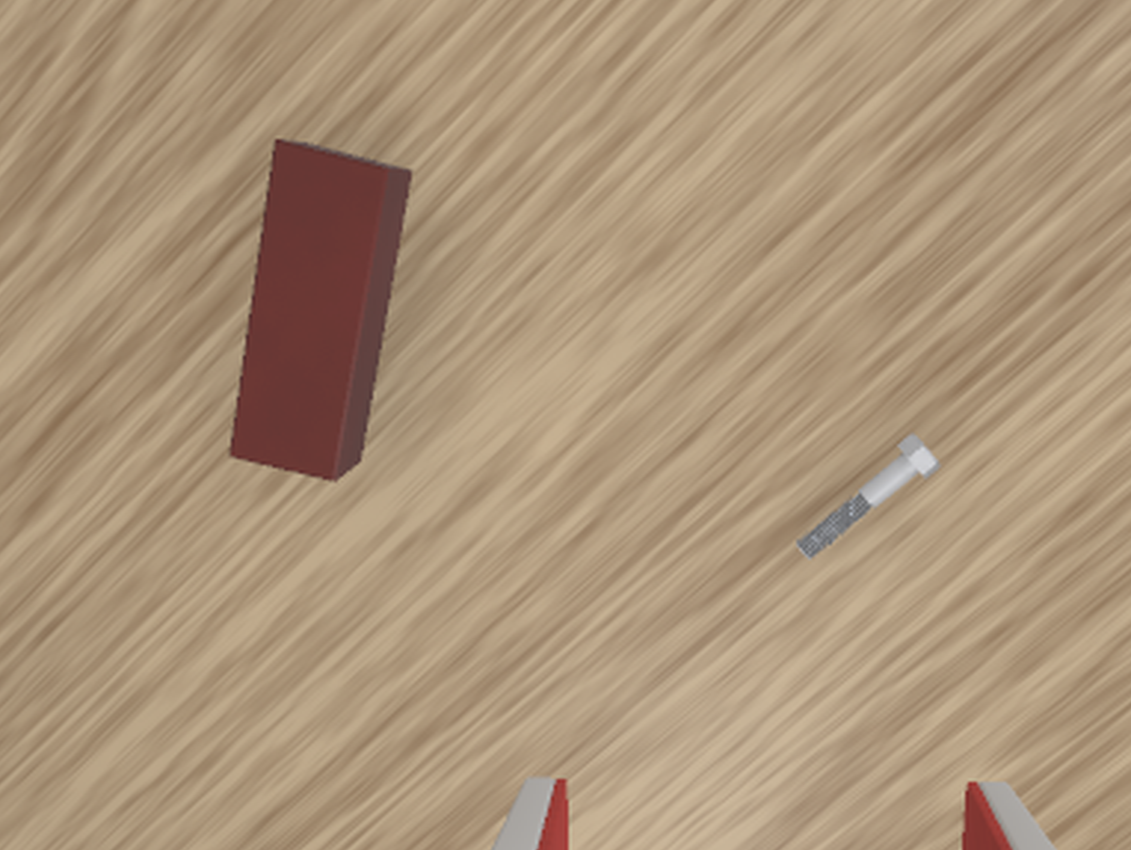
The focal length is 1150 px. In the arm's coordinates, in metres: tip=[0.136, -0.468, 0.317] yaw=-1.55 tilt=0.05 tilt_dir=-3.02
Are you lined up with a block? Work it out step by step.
Block: at (318, 309)
Going straight down, the gripper lands at: (719, 412)
Gap right in the image ≈ -0.141 m
Gap up in the image ≈ 0.042 m
Image right, in the arm's axes = (cos(yaw), sin(yaw)) = (cos(-1.55), sin(-1.55)) = (0.021, -1.000)
Image up, in the arm's axes = (-sin(yaw), cos(yaw)) = (1.000, 0.021)
Move = gap right * image right + gap up * image up = -0.141 * (0.021, -1.000) + 0.042 * (1.000, 0.021) = (0.039, 0.142) m
Target = tip + move = (0.136, -0.468) + (0.039, 0.142) = (0.175, -0.326) m
Distance to move = sqrt(0.039^2 + 0.142^2) = 0.147 m
Lined up (within 0.02 m)? 0.147 >= 0.02, so no
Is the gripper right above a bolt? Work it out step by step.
Bolt: at (871, 496)
Going straight down, the gripper lands at: (719, 412)
Gap right in the image ≈ 0.059 m
Gap up in the image ≈ -0.030 m
Image right, in the arm's axes = (cos(yaw), sin(yaw)) = (cos(-1.55), sin(-1.55)) = (0.021, -1.000)
Image up, in the arm's axes = (-sin(yaw), cos(yaw)) = (1.000, 0.021)
Move = gap right * image right + gap up * image up = 0.059 * (0.021, -1.000) + (-0.030) * (1.000, 0.021) = (-0.029, -0.060) m
Target = tip + move = (0.136, -0.468) + (-0.029, -0.060) = (0.107, -0.528) m
Distance to move = sqrt((-0.029)^2 + (-0.060)^2) = 0.067 m
Lined up (within 0.02 m)? 0.067 >= 0.02, so no
